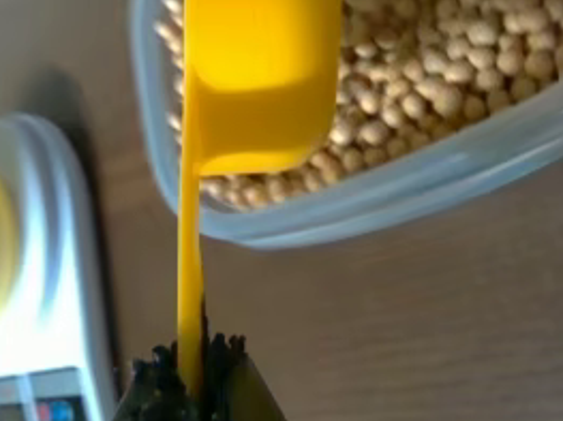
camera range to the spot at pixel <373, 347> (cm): 25.7
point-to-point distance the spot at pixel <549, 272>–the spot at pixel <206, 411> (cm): 16.0
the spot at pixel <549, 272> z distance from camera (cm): 21.4
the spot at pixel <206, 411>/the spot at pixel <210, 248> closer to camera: spot at pixel <206, 411>
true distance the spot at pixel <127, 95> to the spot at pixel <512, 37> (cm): 23.7
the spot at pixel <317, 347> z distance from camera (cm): 27.5
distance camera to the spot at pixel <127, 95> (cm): 37.1
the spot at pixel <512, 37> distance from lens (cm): 18.2
